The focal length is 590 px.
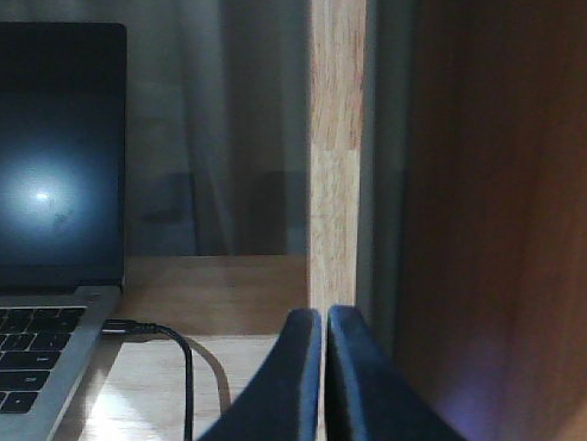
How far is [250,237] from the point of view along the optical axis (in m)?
0.678

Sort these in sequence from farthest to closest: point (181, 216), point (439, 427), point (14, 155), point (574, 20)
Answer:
point (181, 216) → point (14, 155) → point (574, 20) → point (439, 427)

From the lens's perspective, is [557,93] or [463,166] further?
[463,166]

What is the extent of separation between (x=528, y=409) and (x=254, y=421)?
420 millimetres

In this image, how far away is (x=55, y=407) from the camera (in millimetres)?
356

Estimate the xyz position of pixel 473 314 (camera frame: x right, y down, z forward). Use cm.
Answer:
(15.9, 8.3, 51.7)

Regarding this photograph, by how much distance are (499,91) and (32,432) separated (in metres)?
0.389

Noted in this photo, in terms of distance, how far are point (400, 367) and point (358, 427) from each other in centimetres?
69.7

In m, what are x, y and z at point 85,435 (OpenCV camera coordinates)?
(-0.118, 0.122, 0.346)

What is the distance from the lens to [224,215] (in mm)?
665

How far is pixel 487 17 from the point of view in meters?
0.472

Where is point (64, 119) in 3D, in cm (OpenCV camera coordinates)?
(-18.6, -8.3, 49.2)

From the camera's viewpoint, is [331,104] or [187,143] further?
[187,143]

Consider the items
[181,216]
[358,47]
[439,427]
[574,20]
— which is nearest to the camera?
[439,427]

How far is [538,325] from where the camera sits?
15.92 inches

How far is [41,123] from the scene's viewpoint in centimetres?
49.0

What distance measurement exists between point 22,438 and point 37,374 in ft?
0.170

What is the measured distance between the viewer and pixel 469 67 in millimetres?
507

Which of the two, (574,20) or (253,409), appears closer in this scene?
(253,409)

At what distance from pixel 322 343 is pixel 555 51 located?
33.9 centimetres

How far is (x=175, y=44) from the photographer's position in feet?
1.939

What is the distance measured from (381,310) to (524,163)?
387mm

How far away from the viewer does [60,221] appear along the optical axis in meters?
0.491
